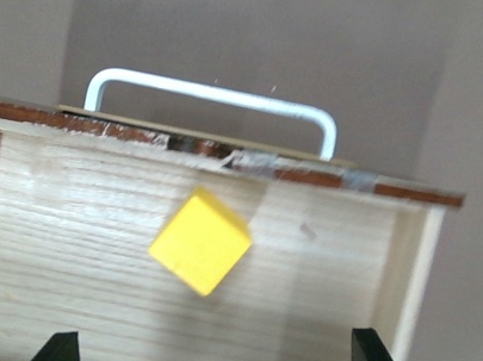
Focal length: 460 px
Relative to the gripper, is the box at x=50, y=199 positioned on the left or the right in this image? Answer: Left.
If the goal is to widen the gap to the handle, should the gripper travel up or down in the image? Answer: Down.
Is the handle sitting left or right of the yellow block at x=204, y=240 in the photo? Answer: Right.
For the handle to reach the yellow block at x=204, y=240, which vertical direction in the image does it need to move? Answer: Down.
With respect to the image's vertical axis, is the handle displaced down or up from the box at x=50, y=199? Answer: Up.
